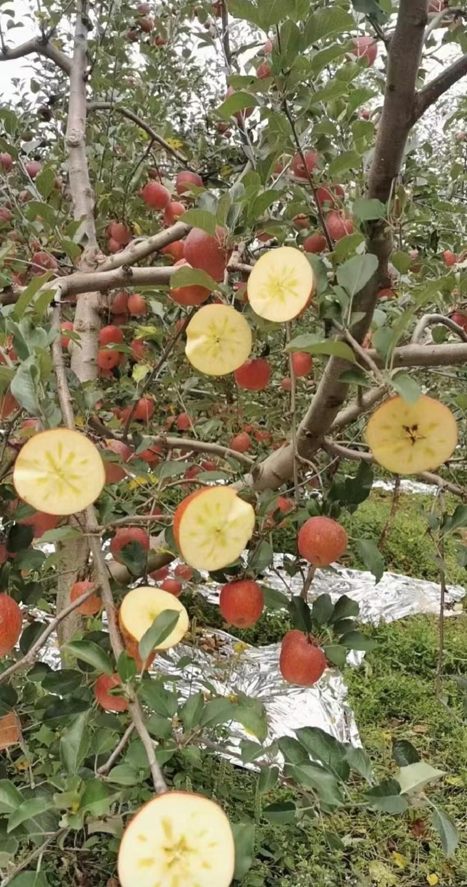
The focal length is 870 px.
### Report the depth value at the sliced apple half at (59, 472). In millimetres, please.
around 885 millimetres

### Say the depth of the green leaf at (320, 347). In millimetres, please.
around 865 millimetres

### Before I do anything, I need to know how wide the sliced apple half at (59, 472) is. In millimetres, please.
around 87 millimetres

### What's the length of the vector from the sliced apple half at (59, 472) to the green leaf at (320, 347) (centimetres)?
around 29.4 centimetres

